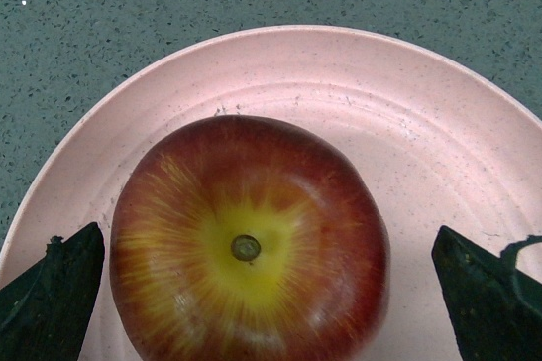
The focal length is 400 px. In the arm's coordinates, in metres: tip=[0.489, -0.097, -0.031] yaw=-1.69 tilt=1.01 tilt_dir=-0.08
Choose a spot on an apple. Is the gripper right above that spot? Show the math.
Apple: pixel (248, 310)
Spot straight below the gripper: (267, 239)
Offset right in the image: about -0.006 m
Offset up in the image: about -0.019 m
Image right, in the arm's axes = (cos(yaw), sin(yaw)) = (cos(-1.69), sin(-1.69)) = (-0.119, -0.993)
Image up, in the arm's axes = (-sin(yaw), cos(yaw)) = (0.993, -0.119)
Move = offset right * image right + offset up * image up = -0.006 * (-0.119, -0.993) + (-0.019) * (0.993, -0.119) = (-0.018, 0.008) m
Target = tip + move = (0.489, -0.097) + (-0.018, 0.008) = (0.471, -0.089) m
Length of the move = sqrt((-0.018)^2 + 0.008^2) = 0.01970 m
Lined up (within 0.02 m)? 0.01970 < 0.02, so yes
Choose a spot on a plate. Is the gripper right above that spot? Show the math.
Plate: pixel (386, 112)
Spot straight below the gripper: (267, 239)
Offset right in the image: about 0.055 m
Offset up in the image: about 0.070 m
Image right, in the arm's axes = (cos(yaw), sin(yaw)) = (cos(-1.69), sin(-1.69)) = (-0.119, -0.993)
Image up, in the arm's axes = (-sin(yaw), cos(yaw)) = (0.993, -0.119)
Move = offset right * image right + offset up * image up = 0.055 * (-0.119, -0.993) + 0.070 * (0.993, -0.119) = (0.063, -0.063) m
Target = tip + move = (0.489, -0.097) + (0.063, -0.063) = (0.552, -0.160) m
Length of the move = sqrt(0.063^2 + (-0.063)^2) = 0.089 m
Lined up (within 0.02 m)? 0.089 >= 0.02, so no
